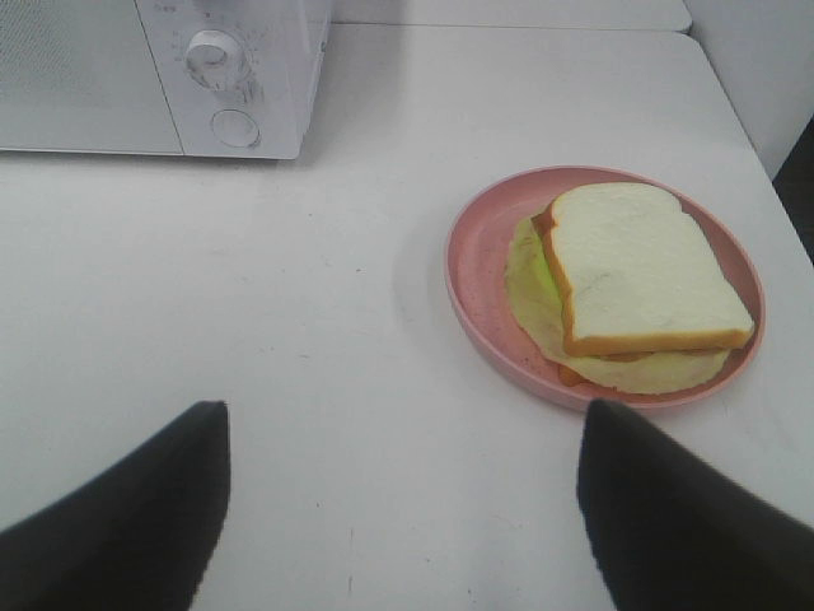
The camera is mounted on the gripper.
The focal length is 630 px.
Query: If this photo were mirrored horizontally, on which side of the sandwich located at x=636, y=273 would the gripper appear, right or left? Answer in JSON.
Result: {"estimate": "right"}
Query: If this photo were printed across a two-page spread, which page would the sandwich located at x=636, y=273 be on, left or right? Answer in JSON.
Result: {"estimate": "right"}
